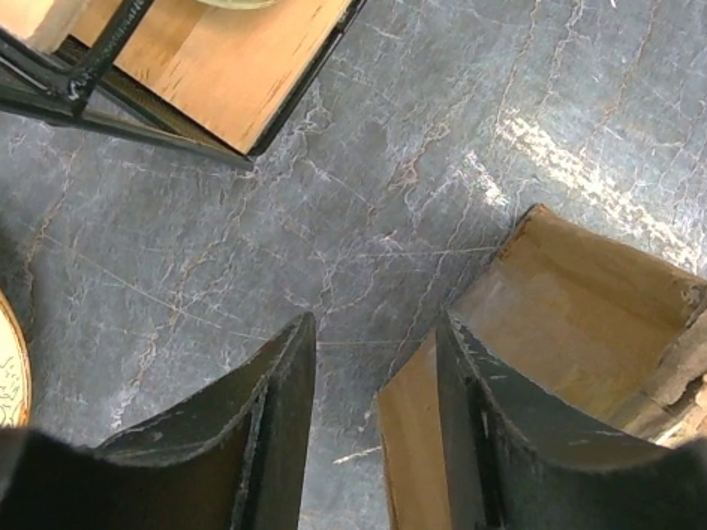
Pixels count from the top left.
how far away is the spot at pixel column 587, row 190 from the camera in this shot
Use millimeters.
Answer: About 248 mm
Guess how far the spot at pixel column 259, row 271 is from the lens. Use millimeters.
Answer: About 252 mm
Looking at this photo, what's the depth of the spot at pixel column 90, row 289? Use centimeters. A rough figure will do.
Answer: About 25 cm
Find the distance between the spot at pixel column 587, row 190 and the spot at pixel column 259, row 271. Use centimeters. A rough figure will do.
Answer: About 14 cm
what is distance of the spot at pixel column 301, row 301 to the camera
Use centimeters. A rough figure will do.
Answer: About 25 cm
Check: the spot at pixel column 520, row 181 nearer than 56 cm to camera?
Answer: Yes
